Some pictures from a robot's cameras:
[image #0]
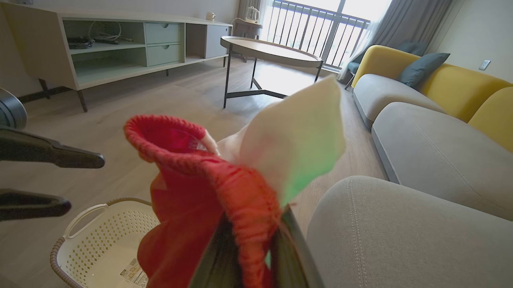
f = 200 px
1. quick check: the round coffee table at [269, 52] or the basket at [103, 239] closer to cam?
The basket.
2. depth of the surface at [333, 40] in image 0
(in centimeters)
I'd say 335 centimeters.
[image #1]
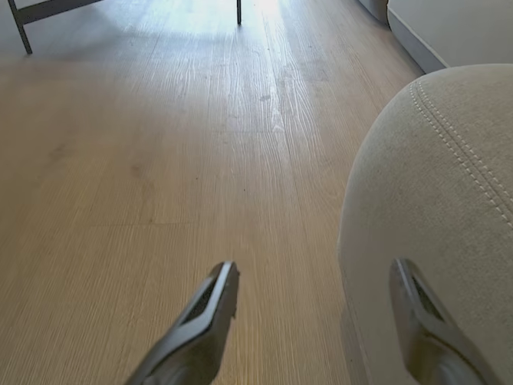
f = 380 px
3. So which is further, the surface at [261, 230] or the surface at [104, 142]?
That would be the surface at [104, 142].
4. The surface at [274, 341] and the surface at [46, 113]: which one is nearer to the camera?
The surface at [274, 341] is in front.
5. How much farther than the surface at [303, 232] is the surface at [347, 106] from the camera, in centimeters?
Approximately 34 centimeters.
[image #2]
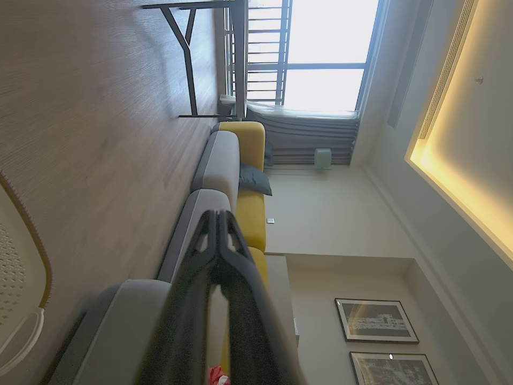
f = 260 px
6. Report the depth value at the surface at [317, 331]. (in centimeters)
236 centimeters, roughly.
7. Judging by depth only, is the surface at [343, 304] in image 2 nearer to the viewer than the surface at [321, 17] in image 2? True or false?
True
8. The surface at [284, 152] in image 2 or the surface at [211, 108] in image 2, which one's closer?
The surface at [211, 108] in image 2 is the nearer one.
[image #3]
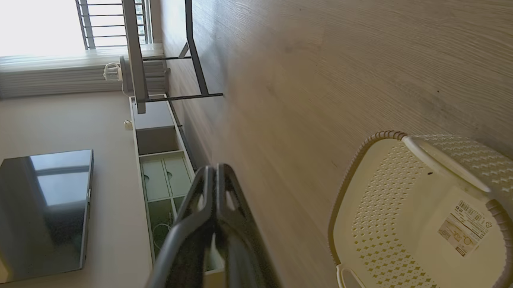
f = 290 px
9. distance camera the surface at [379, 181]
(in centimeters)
Its depth is about 49 centimeters.
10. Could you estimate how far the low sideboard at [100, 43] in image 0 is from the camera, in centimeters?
About 119 centimeters.
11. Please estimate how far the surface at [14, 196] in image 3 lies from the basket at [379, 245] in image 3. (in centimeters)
Just about 229 centimeters.
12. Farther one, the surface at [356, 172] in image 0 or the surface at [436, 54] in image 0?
The surface at [436, 54] in image 0 is the more distant one.
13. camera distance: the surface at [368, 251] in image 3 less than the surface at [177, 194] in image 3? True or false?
True
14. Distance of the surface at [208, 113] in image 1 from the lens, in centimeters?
About 93 centimeters.
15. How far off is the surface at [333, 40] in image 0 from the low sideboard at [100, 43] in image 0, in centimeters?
About 334 centimeters.
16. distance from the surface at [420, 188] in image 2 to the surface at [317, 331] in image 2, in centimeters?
Straight line: 186 centimeters.
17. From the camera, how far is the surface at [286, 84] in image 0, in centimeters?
About 241 centimeters.
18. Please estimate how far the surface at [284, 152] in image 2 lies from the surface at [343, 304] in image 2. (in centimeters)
Roughly 227 centimeters.
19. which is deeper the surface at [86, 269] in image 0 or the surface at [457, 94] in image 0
The surface at [457, 94] in image 0 is the farther one.
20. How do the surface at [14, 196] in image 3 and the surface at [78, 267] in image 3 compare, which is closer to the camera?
Looks like the surface at [78, 267] in image 3.
